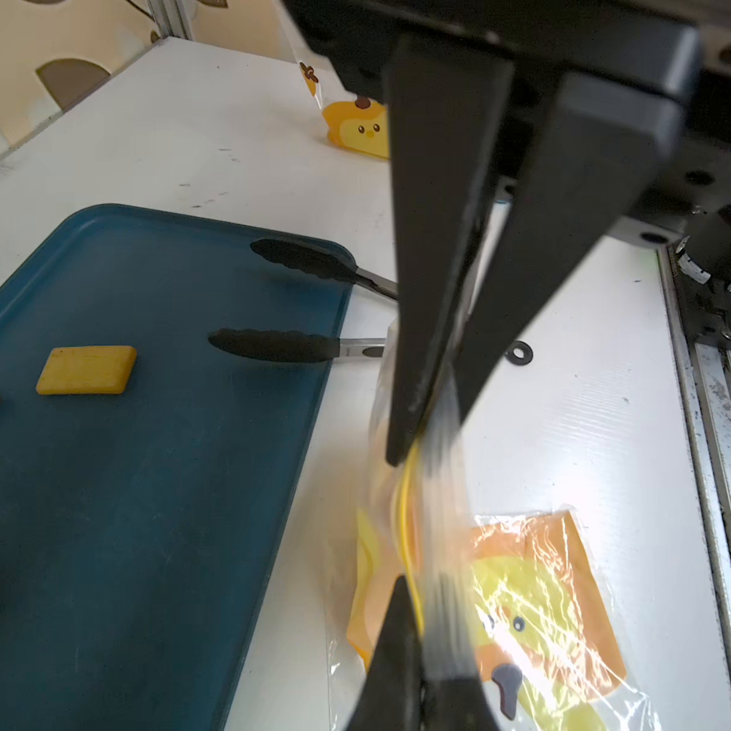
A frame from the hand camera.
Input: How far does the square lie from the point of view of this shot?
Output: 289 millimetres
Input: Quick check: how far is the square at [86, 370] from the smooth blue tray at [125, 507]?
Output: 102 millimetres
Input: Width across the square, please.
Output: 35 millimetres
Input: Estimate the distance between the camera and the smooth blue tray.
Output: 254 millimetres
